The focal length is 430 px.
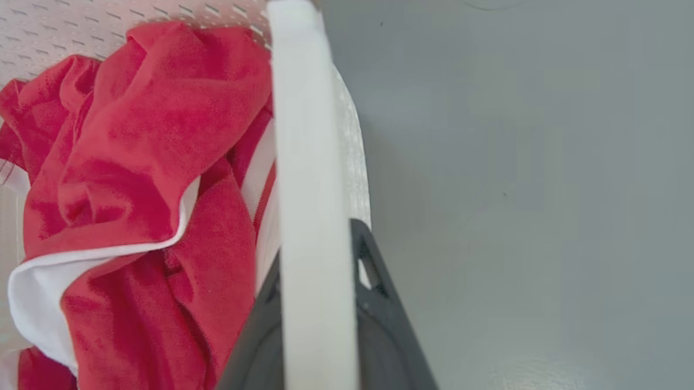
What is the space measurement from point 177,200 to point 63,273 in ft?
0.163

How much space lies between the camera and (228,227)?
16.2 centimetres

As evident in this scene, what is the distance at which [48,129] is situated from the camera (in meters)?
0.223

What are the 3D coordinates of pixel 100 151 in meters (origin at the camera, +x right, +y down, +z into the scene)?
(-0.088, -0.016, 0.148)

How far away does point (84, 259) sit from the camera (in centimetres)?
14.5

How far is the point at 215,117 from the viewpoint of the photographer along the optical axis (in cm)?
15.3

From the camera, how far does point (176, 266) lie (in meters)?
0.158

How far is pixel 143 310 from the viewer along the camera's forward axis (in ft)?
0.515

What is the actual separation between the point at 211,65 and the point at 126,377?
0.120m

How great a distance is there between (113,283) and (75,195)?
0.116 ft

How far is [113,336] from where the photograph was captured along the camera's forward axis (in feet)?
0.488

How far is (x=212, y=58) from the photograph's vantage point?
0.547 feet

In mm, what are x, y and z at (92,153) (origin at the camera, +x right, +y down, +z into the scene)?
(-92, -15, 150)

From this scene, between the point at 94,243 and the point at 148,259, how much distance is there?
2.1 cm

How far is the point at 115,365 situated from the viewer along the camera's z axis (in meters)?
0.147

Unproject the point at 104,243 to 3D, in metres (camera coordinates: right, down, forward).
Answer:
(-0.084, 0.017, 0.143)
